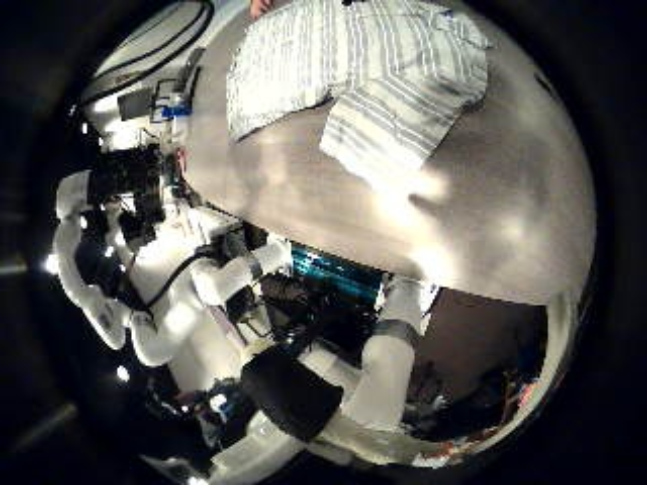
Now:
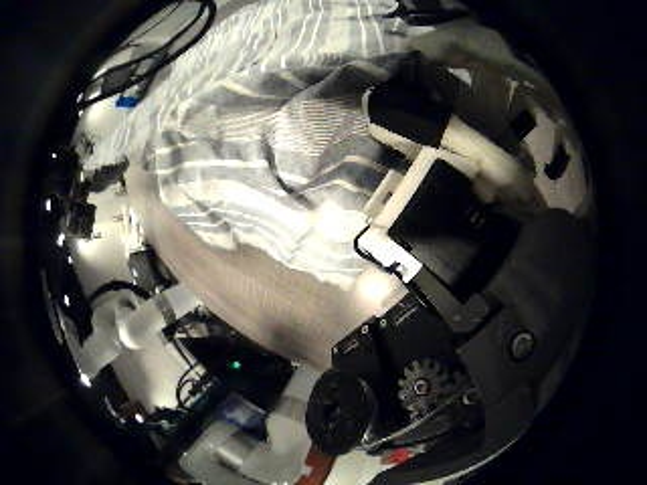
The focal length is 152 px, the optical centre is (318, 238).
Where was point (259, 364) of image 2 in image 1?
[343, 310]
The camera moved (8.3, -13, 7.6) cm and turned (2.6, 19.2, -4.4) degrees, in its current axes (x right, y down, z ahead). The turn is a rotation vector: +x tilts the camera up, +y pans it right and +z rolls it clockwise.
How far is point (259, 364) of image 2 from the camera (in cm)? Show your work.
Same point in image 1: (343, 310)
Lens distortion: too large to triangulate
Depth ≈ 34.3 cm
